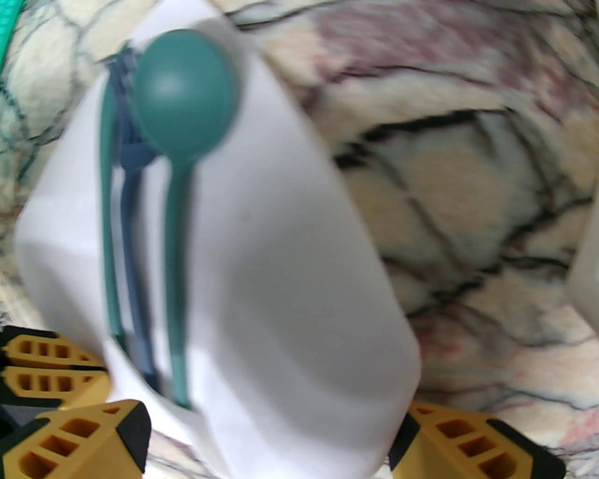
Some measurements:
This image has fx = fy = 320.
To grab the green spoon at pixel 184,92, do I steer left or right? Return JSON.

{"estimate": "left"}

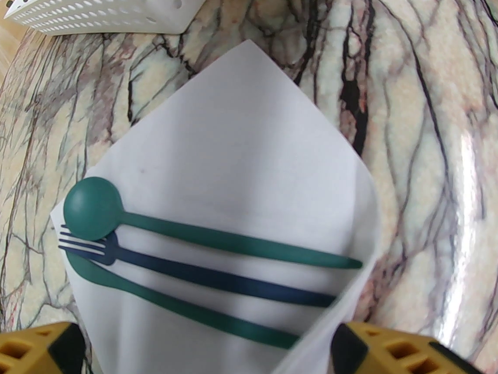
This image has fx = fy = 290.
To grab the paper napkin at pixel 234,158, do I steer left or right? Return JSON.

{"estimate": "right"}

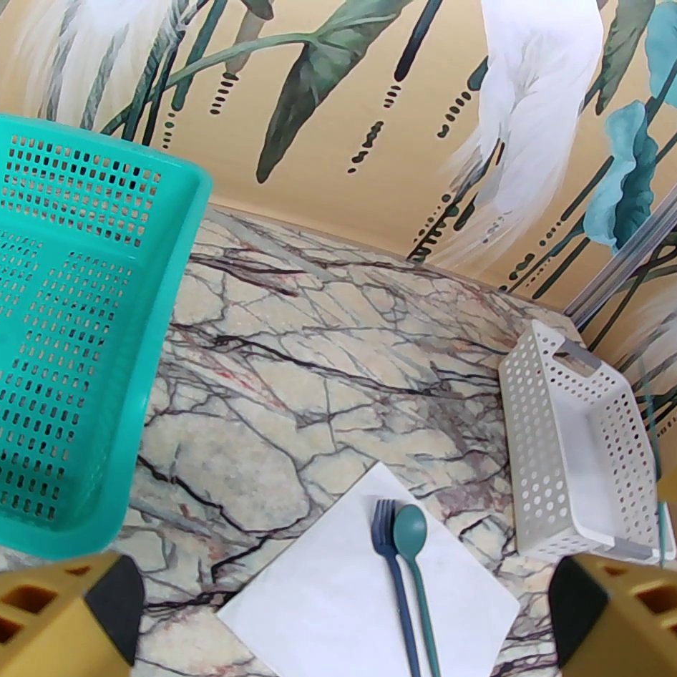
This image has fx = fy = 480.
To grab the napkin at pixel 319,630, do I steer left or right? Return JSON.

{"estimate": "left"}

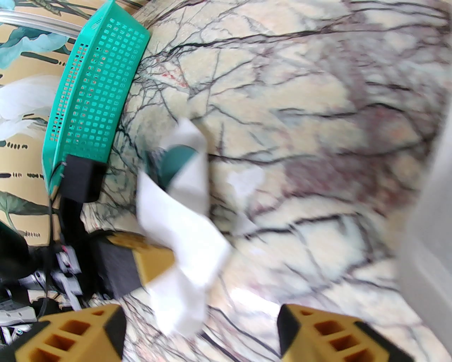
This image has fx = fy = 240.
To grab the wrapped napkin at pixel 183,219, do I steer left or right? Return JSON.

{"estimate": "left"}

